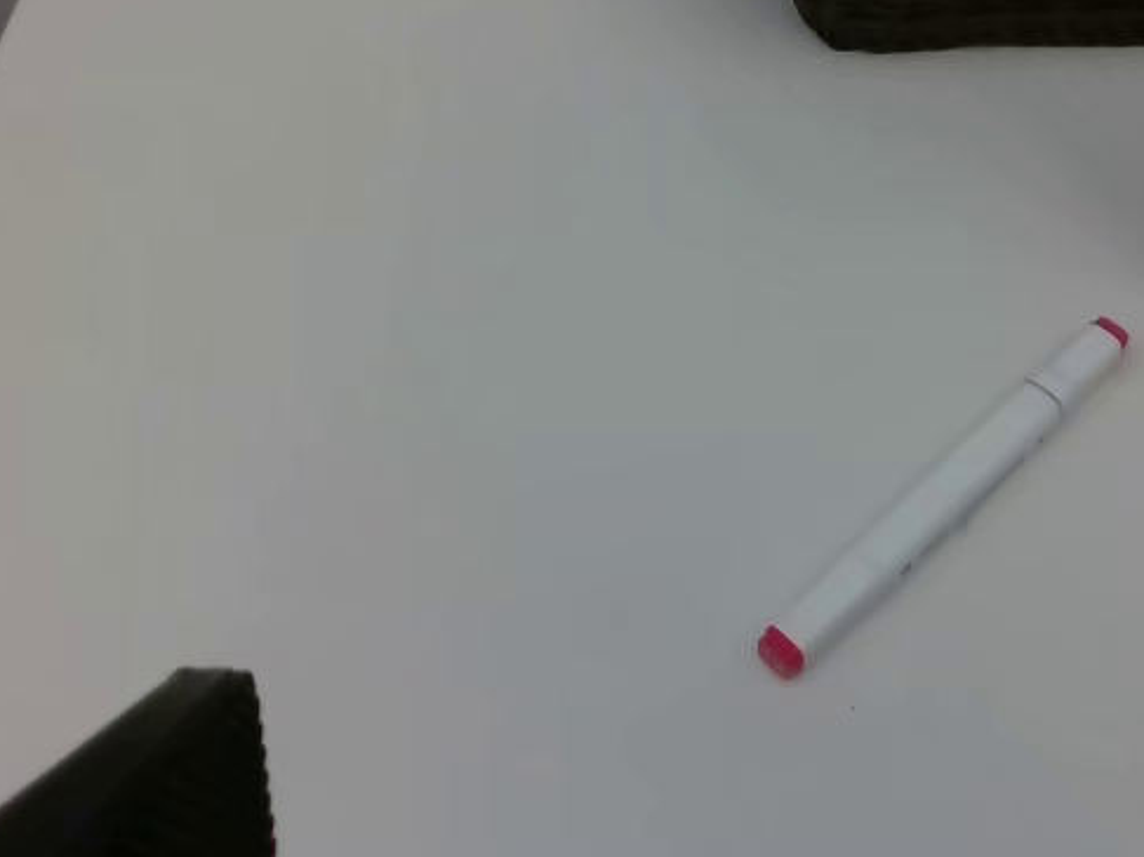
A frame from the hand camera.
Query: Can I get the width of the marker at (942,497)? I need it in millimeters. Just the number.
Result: 15
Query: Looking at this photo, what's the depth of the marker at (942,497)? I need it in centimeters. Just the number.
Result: 38.3
